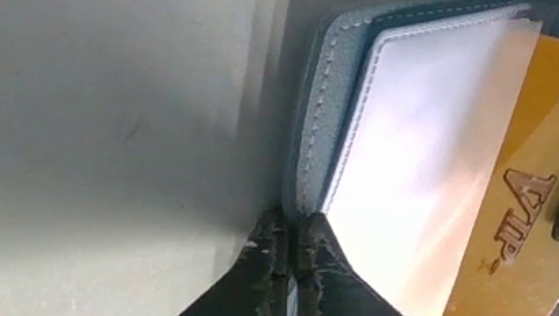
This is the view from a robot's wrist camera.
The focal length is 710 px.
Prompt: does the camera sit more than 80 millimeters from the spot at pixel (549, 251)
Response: Yes

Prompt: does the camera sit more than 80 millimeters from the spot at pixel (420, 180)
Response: Yes

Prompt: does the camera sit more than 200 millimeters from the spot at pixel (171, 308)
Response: No

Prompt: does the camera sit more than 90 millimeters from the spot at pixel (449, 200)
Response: Yes

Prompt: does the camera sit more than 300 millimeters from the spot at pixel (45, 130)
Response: No

